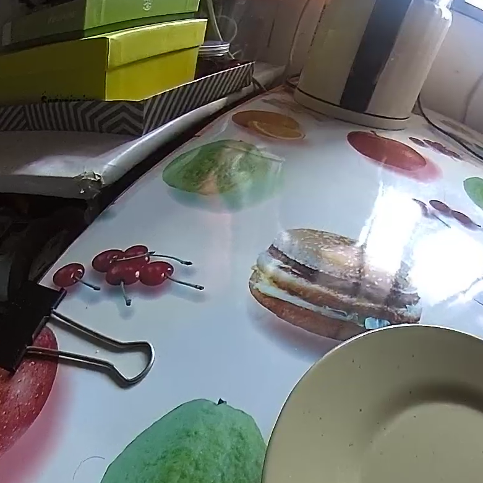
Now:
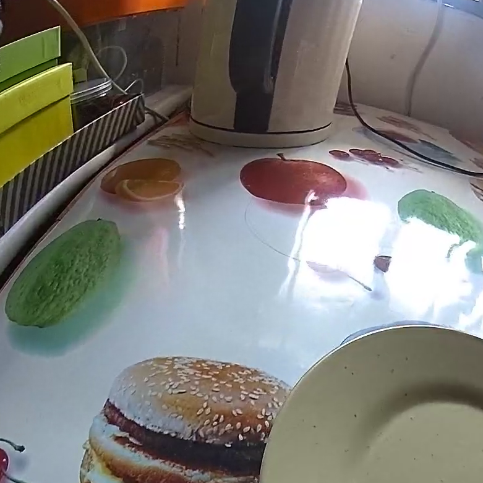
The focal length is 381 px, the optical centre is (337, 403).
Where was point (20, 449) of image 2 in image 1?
[187, 263]
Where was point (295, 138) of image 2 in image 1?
[384, 122]
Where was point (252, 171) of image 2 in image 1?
[358, 137]
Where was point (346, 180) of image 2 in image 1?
[426, 160]
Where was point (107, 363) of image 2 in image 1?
[269, 225]
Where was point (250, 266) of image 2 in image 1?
[368, 194]
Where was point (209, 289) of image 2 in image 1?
[341, 200]
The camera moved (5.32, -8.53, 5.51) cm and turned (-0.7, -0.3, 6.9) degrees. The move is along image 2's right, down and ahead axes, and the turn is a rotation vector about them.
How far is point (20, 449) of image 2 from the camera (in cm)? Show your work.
Same point in image 1: (187, 263)
Lens distortion: too large to triangulate
Depth ≈ 12.3 cm
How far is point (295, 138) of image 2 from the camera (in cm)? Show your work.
Same point in image 1: (384, 122)
Lens distortion: too large to triangulate
Depth ≈ 28.0 cm
